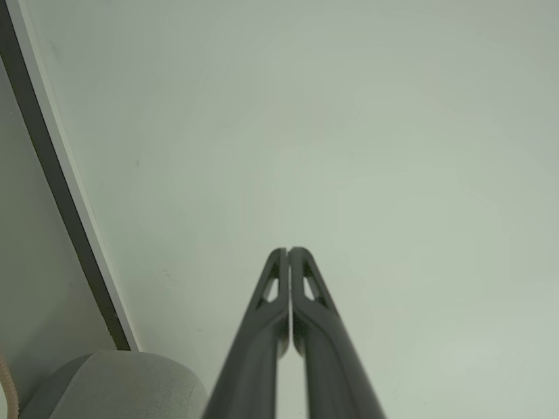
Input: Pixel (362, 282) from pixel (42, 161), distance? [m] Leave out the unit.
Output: 0.742
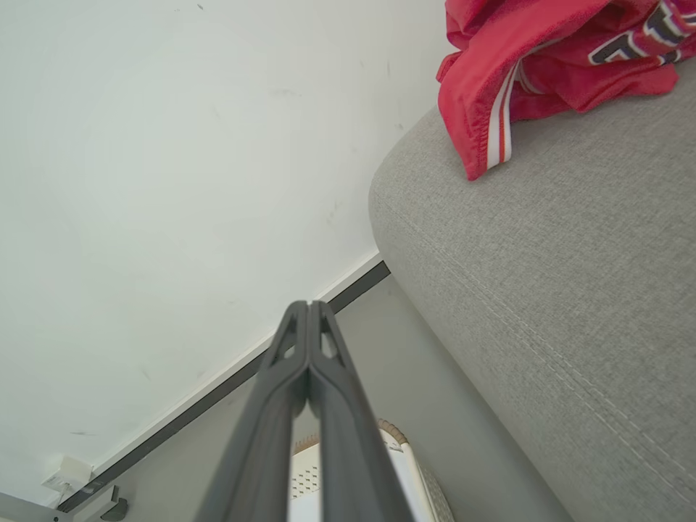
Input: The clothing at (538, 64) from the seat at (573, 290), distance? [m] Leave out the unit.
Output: 0.157
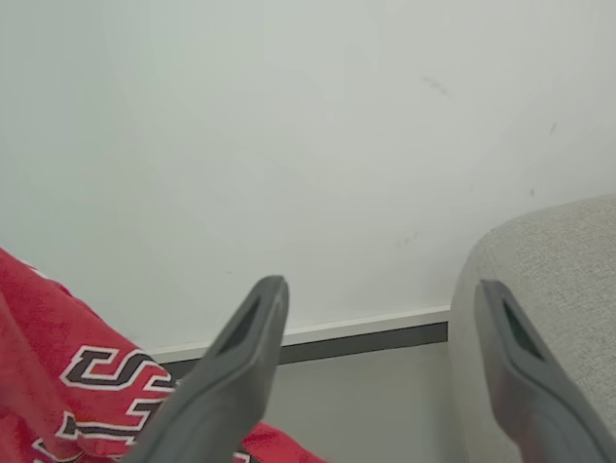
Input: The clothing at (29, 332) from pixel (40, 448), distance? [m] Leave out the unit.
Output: 0.060
